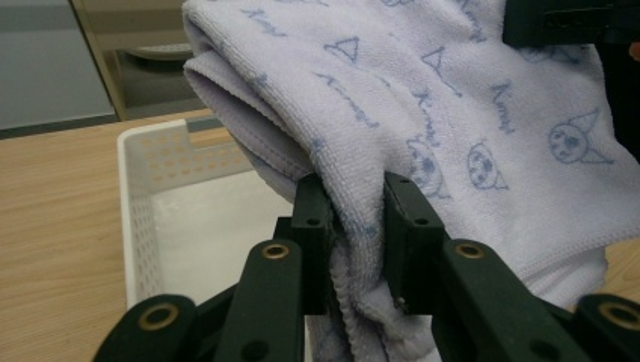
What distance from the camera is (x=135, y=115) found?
55.96 inches

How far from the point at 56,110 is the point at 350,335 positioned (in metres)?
1.523

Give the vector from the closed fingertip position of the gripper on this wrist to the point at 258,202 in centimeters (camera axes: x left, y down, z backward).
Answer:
(8.1, 1.8, -26.7)

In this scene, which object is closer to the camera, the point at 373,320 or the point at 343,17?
the point at 373,320

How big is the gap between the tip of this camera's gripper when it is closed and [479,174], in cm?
5.6

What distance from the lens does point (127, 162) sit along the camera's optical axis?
30.4 centimetres

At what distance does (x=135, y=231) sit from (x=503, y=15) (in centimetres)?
28.1

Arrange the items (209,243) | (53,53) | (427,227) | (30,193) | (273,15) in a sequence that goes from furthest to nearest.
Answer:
1. (53,53)
2. (30,193)
3. (209,243)
4. (273,15)
5. (427,227)

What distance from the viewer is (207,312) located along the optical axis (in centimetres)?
6.4

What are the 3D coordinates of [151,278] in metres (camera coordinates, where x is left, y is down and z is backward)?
(0.136, 0.078, -0.263)

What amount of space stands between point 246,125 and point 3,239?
0.364 meters

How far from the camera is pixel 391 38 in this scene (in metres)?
0.133

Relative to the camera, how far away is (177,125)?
1.120ft

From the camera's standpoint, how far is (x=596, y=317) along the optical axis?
55 millimetres

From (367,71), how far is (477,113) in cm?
6.3

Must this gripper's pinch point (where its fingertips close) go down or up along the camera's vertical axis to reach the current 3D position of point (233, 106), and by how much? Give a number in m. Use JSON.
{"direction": "up", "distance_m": 0.032}

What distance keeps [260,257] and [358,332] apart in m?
0.042

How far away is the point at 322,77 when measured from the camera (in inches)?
3.82

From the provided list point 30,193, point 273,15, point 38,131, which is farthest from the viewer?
point 38,131

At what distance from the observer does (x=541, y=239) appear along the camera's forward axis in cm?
13.1

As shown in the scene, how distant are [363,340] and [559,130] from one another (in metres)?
0.136

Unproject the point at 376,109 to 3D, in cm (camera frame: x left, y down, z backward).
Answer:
(-1.7, -2.2, -9.9)

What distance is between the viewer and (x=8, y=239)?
318 millimetres

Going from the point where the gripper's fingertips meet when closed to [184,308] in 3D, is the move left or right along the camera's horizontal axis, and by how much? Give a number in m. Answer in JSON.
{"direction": "left", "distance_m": 0.034}

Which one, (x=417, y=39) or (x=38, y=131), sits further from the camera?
(x=38, y=131)

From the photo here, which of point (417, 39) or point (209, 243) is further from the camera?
point (209, 243)

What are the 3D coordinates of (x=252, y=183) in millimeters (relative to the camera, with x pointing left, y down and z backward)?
(83, 2, -401)
